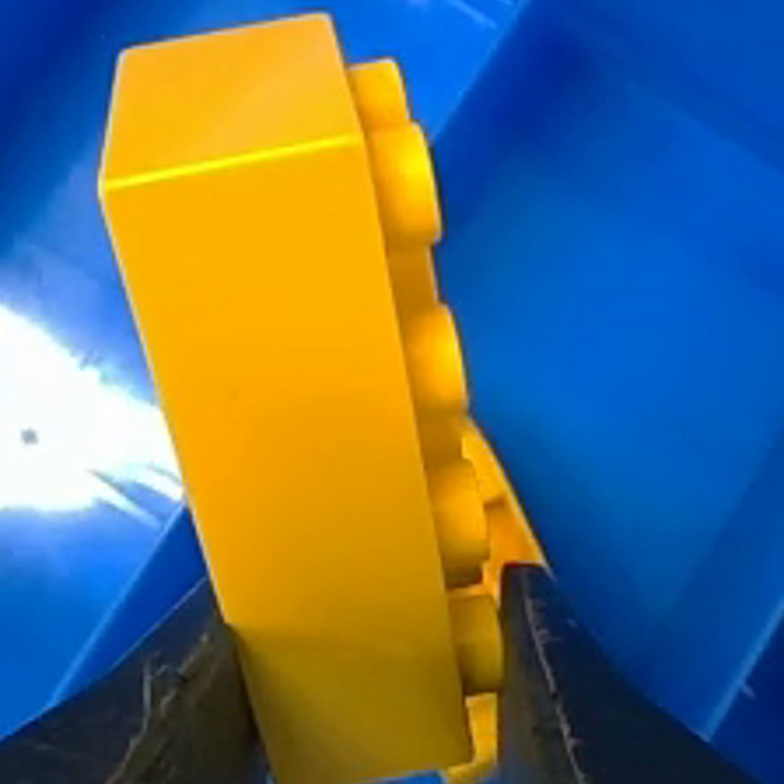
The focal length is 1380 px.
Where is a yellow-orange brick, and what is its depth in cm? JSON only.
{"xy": [285, 376], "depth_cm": 10.5}
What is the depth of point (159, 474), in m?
0.258
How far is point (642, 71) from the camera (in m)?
0.264
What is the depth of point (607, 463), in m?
0.264
